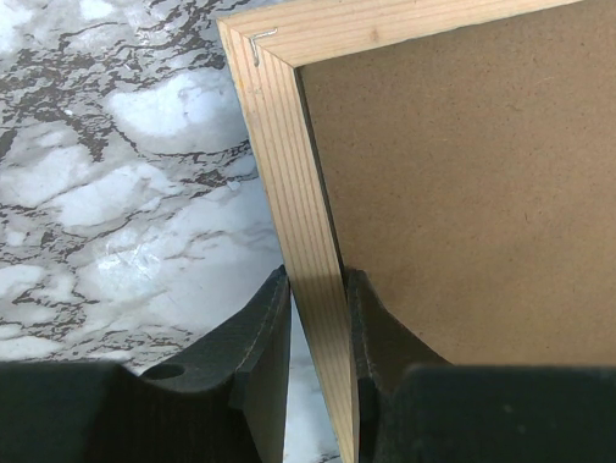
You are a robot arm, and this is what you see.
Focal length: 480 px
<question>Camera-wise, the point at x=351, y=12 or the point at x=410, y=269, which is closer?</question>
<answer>The point at x=351, y=12.</answer>
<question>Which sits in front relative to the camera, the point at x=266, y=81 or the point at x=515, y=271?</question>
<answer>The point at x=266, y=81.</answer>
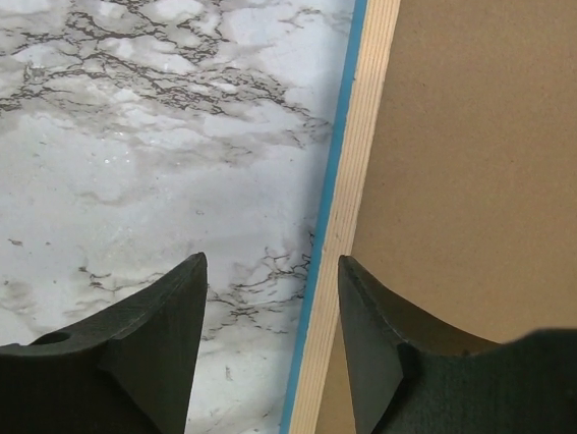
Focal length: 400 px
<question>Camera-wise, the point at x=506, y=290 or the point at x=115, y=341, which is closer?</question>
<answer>The point at x=115, y=341.</answer>
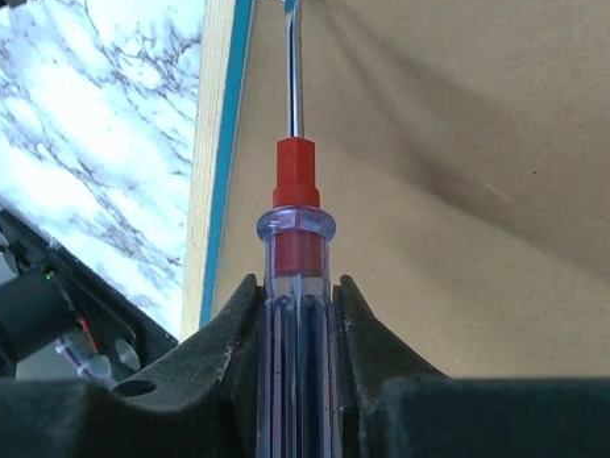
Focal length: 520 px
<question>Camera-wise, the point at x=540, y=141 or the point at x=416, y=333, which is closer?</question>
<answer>The point at x=540, y=141.</answer>
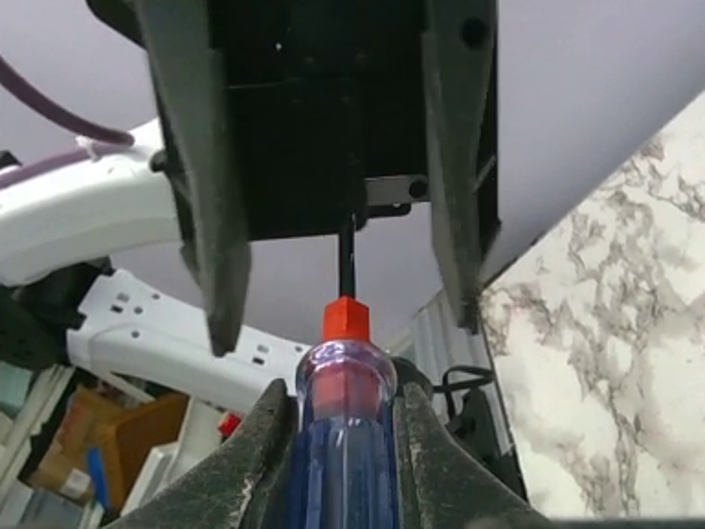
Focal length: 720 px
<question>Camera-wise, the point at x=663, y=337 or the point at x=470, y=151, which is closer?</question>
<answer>The point at x=470, y=151.</answer>
